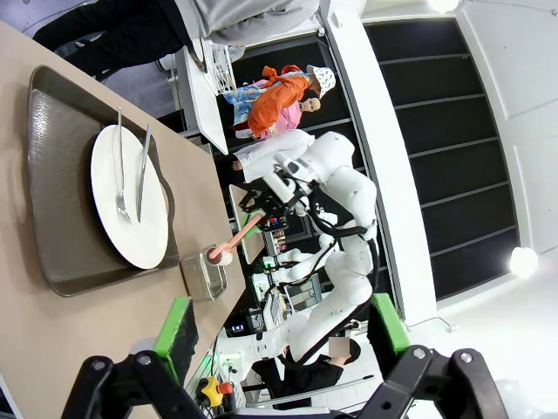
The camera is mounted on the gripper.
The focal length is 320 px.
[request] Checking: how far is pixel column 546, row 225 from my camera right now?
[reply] The camera depth at pixel column 546, row 225 is 3.69m.
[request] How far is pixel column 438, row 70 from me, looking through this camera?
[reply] The depth of pixel column 438, row 70 is 4.43m.
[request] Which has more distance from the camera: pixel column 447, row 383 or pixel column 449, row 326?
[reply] Measured from the camera, the farther of pixel column 449, row 326 and pixel column 447, row 383 is pixel column 449, row 326.
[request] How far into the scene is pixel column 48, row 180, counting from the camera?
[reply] The depth of pixel column 48, row 180 is 0.32m.
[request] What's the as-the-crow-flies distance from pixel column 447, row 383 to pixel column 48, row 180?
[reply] In the real scene, pixel column 447, row 383 and pixel column 48, row 180 are separated by 0.43m, point to point.
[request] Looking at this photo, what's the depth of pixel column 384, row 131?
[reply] Pixel column 384, row 131 is at a depth of 4.50m.
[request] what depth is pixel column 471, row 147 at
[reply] Pixel column 471, row 147 appears at a camera distance of 4.44m.
